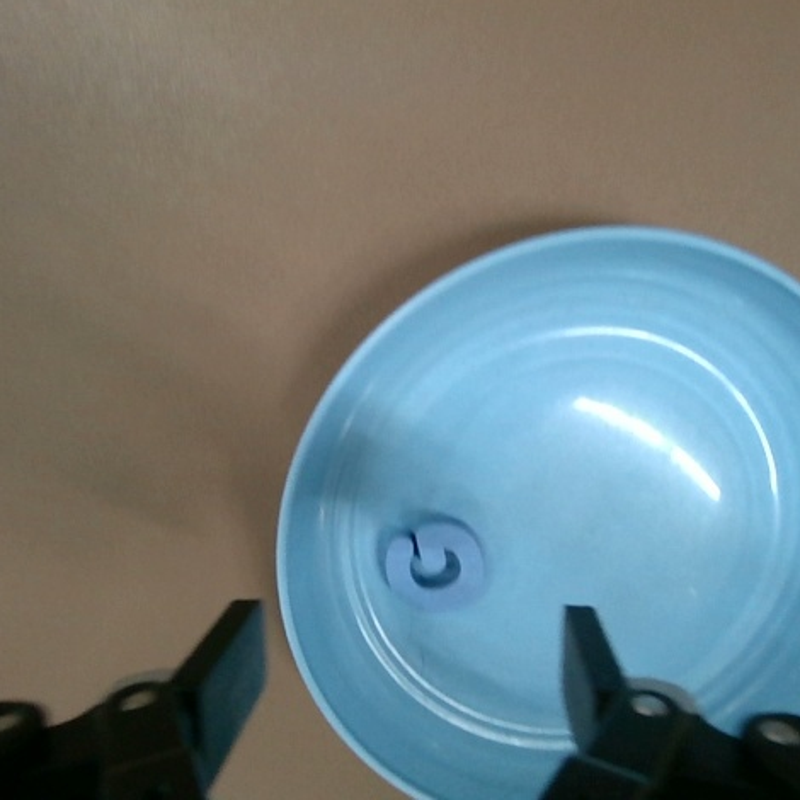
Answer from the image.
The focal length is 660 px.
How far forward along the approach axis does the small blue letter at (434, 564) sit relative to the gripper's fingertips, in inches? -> Approx. 2.0 inches
